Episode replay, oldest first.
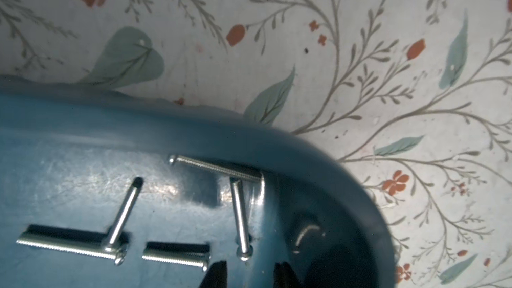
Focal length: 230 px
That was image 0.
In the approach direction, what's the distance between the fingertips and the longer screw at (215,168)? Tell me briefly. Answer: Approx. 0.027 metres.
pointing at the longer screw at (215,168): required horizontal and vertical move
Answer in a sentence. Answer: I'd say 0.018 metres to the left and 0.031 metres up.
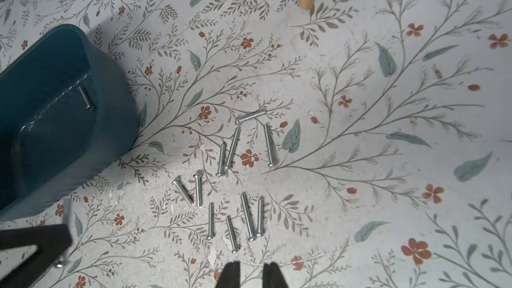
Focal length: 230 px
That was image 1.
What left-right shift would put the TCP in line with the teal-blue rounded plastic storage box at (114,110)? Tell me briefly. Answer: Close to 0.154 metres to the left.
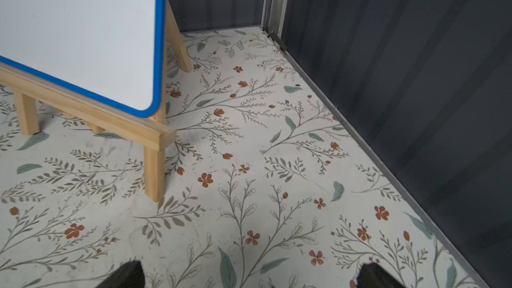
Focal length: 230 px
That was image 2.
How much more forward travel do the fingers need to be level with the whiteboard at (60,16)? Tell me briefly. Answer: About 0.145 metres, forward only.
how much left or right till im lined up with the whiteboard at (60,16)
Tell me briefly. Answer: For the whiteboard at (60,16): 0.158 metres to the left.
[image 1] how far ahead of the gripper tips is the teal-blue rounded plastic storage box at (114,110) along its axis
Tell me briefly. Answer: About 0.174 metres.
